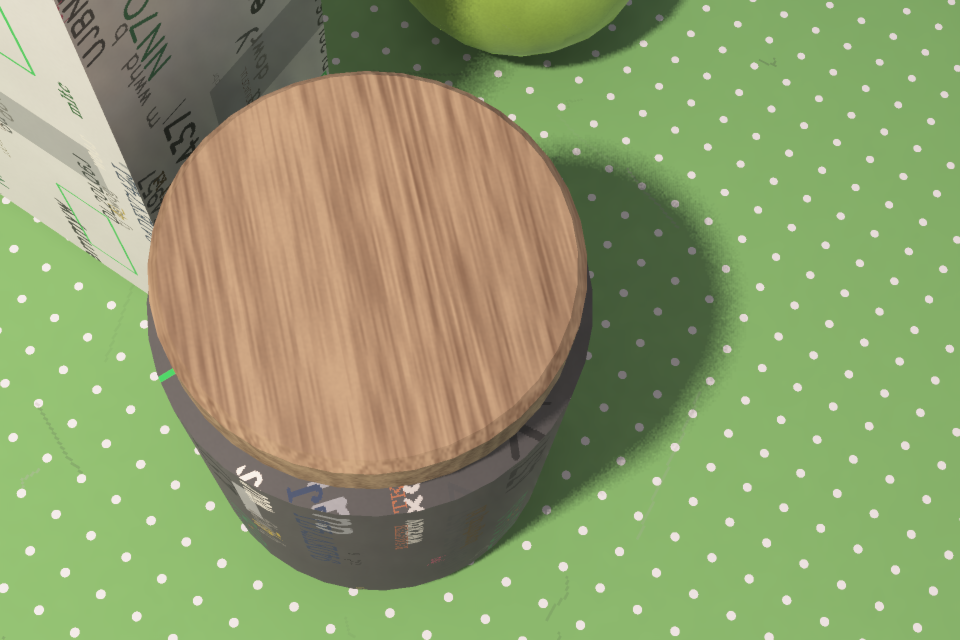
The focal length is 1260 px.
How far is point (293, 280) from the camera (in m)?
0.23
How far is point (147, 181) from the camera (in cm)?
26.9
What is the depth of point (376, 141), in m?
0.24
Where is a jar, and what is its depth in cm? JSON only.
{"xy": [370, 321], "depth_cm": 22.8}
